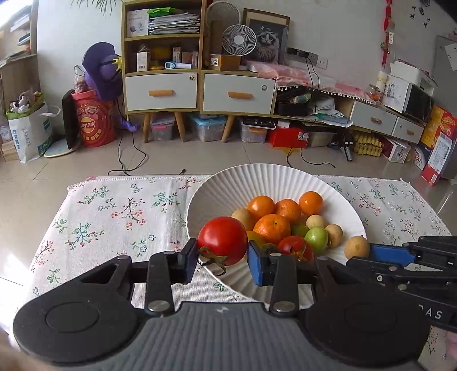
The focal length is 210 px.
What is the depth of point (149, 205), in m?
0.283
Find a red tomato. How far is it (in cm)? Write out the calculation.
Location: (224, 235)
Opposite edges: (204, 225), (245, 252)
Size in the image = √((245 − 204)² + (252 − 225)²) = 49 px
Actual size ≈ 3.5 cm
Distance from the camera = focal length × actual size ÷ size in the image = 210 × 3.5 ÷ 49 = 15.0 cm
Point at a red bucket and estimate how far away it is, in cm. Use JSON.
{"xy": [94, 112], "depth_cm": 95.1}
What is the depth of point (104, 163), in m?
0.953
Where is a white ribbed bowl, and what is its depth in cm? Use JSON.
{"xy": [230, 188], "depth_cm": 27.6}
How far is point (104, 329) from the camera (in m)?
0.044
